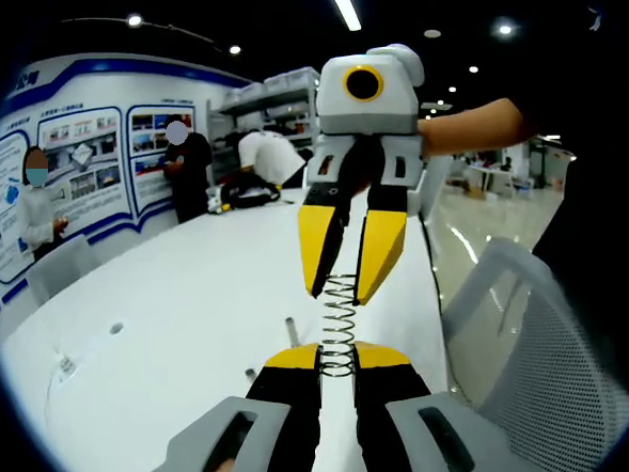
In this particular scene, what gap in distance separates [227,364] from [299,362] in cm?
26.3

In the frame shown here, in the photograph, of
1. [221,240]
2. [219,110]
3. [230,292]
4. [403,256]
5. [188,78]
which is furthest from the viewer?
[219,110]

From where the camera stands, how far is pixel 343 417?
0.627 ft

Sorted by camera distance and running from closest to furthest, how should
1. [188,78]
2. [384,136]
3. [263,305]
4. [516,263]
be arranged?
[384,136], [516,263], [263,305], [188,78]

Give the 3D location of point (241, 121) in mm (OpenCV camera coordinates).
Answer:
(-1041, -1609, 2782)

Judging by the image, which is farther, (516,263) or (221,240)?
(221,240)

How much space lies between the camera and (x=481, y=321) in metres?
0.241

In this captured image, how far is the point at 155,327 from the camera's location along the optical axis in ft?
1.113

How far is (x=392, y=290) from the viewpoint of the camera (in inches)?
16.13

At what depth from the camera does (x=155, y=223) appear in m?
1.929

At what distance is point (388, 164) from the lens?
13.6 centimetres

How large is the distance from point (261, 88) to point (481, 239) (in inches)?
123.20

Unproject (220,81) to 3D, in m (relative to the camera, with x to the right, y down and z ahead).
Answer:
(-1.321, -2.101, 2.375)

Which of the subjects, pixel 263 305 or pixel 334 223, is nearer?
pixel 334 223

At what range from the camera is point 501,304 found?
216 millimetres

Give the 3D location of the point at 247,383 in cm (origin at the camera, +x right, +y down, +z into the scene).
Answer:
(-9.2, 19.3, 24.3)

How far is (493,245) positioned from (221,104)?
3284 millimetres

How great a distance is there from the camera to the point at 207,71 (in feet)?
6.949

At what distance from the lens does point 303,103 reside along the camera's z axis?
2.530m

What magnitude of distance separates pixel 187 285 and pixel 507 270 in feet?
2.106

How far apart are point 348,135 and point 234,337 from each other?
335 mm

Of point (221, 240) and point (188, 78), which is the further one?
point (188, 78)

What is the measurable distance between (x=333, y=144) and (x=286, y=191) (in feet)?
4.951
